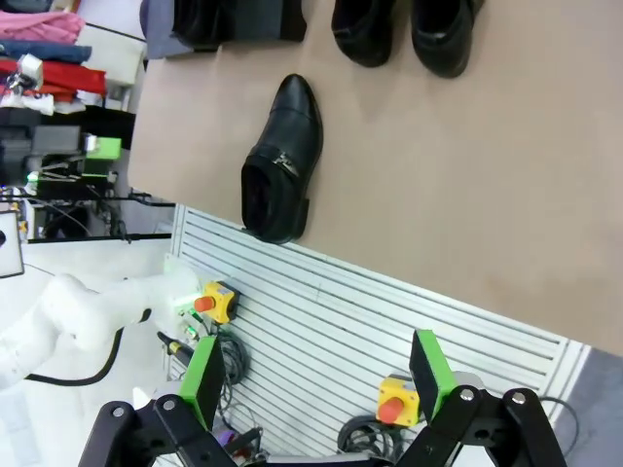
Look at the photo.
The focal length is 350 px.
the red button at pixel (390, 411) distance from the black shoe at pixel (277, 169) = 43.4 centimetres
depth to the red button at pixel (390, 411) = 54.4 centimetres
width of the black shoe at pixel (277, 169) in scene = 10.1 centimetres
